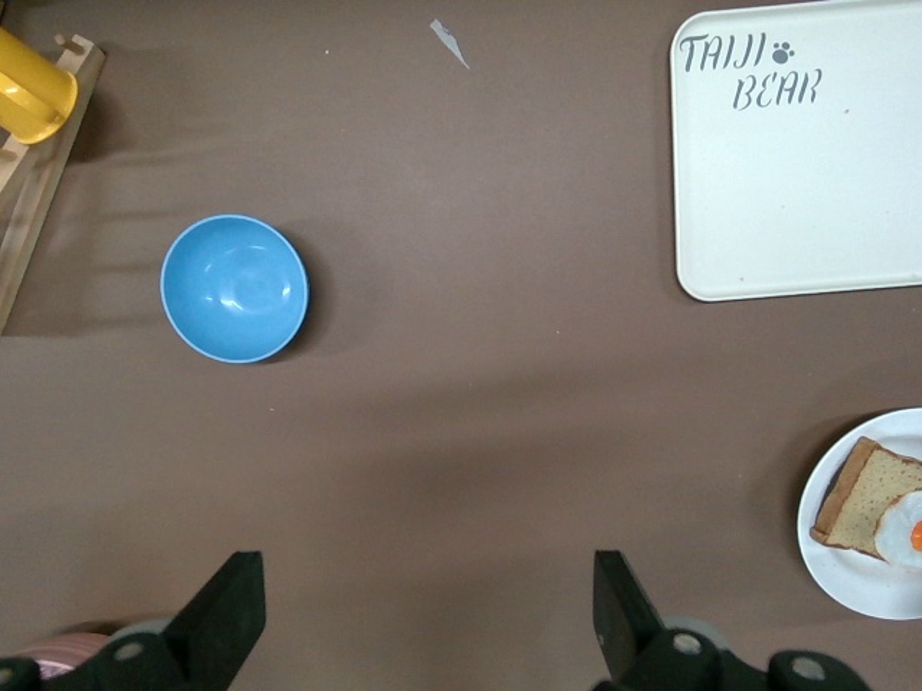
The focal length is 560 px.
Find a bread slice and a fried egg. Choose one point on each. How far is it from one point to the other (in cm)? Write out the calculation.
Bread slice: at (875, 475), depth ≈ 53.5 cm
Fried egg: at (898, 536), depth ≈ 55.2 cm
Gap in the image plane ≈ 7.3 cm
Depth gap = 55.2 - 53.5 = 1.7 cm
Straight-line distance = sqrt(gap in the image plane^2 + depth gap^2) = sqrt(7.3^2 + 1.7^2) = 7.5 cm
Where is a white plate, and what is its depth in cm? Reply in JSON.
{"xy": [875, 589], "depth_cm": 56.9}
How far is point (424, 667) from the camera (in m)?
0.61
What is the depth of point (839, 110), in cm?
52.3
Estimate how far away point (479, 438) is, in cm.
57.4
